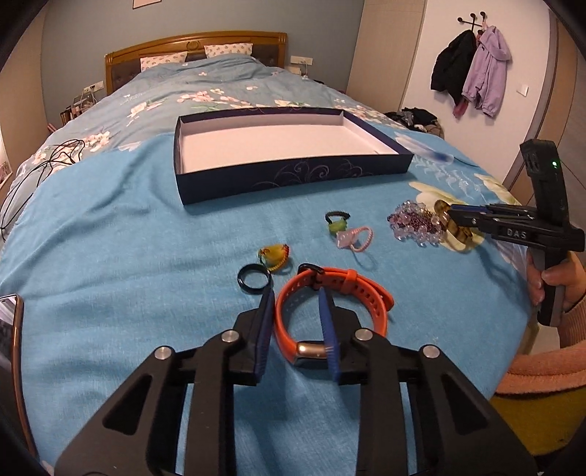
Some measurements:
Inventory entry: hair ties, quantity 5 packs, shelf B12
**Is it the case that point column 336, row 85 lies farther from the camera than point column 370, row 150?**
Yes

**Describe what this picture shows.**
A bedroom with a bed in the background and a blue-covered surface in front, holding a shallow open box, a reddish-orange curved object and several small trinkets, with dark gripper parts at the edges.

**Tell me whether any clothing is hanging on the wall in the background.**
Yes, there is.

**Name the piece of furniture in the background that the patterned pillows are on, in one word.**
Bed

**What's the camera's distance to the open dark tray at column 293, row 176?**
Roughly 21.7cm

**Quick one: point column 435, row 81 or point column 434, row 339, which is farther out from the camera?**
Point column 435, row 81

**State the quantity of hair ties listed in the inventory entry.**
The listed quantity is 5 packs.

